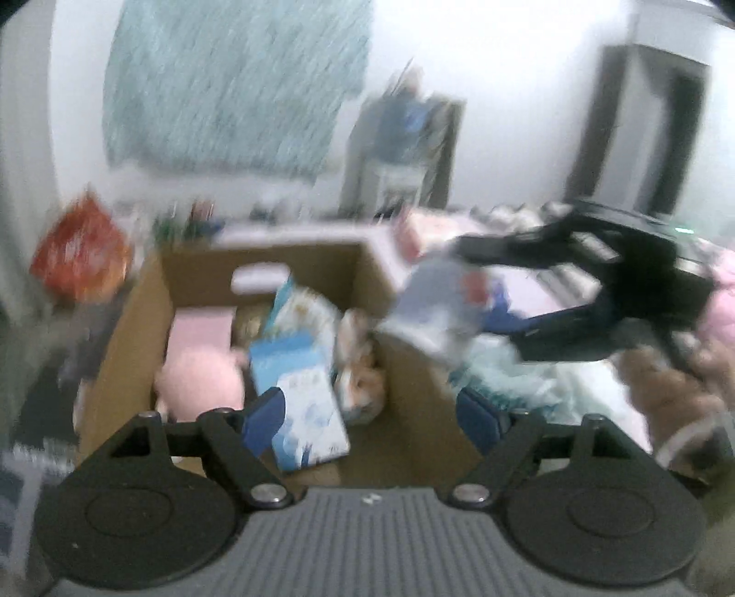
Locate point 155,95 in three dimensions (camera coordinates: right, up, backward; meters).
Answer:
(-1.097, 1.116, -1.225)

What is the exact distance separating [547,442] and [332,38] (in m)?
2.017

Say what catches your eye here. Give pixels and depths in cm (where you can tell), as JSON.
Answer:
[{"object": "pink plush", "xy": [202, 381], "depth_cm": 28.7}, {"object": "teal blanket", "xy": [239, 78], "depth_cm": 136.5}, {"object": "blurred cup", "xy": [437, 308]}, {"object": "brown cardboard box", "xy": [138, 322], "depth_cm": 30.5}, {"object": "blue-white packet", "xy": [308, 404], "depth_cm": 30.8}, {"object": "brown plush", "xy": [666, 391]}]

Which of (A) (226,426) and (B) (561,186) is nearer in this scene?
(A) (226,426)

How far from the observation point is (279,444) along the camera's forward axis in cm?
28.6

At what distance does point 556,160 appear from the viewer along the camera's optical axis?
232.8 centimetres

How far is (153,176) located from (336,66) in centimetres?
116.9

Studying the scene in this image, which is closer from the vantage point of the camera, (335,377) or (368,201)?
(335,377)

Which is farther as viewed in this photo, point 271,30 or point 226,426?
point 271,30

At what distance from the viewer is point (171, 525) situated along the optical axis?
0.044 m

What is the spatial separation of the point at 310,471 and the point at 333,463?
0.082 feet

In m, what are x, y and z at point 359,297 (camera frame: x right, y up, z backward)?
(-0.017, 0.024, -0.462)

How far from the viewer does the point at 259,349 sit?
0.327m

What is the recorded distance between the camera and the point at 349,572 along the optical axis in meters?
0.039

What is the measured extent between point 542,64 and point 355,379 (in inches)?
104.75

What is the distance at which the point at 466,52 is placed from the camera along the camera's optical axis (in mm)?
1619

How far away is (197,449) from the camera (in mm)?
86

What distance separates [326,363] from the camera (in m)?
0.370
